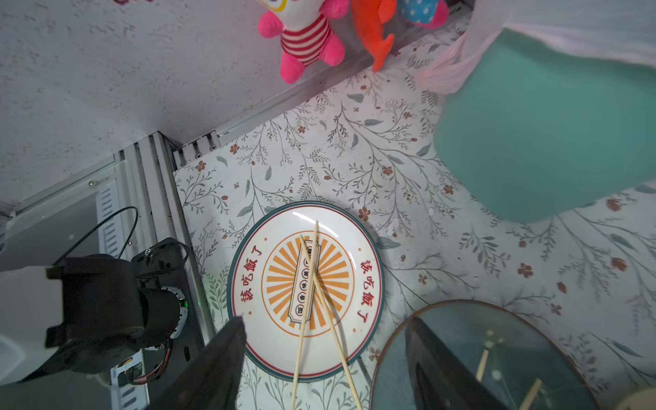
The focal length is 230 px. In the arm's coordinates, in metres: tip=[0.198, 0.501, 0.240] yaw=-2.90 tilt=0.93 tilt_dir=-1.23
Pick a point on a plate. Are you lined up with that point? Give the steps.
Plate: at (267, 278)
Going straight down, the gripper lands at: (348, 326)
Error right in the picture ≈ -0.107 m
Error up in the picture ≈ 0.053 m
Picture right, in the arm's axes = (cos(yaw), sin(yaw)) = (cos(-2.90), sin(-2.90)) = (-0.971, -0.239)
Picture up, in the arm's axes = (-sin(yaw), cos(yaw)) = (0.239, -0.971)
Move = error right · picture right + error up · picture up = -0.107 · (-0.971, -0.239) + 0.053 · (0.239, -0.971) = (0.117, -0.026) m
Goal = tip + move = (0.198, 0.501) + (0.117, -0.026) = (0.315, 0.475) m
Distance to move = √(0.117² + (-0.026)²) = 0.120 m
Lined up (within 0.02 m)? 0.120 ≥ 0.02, so no
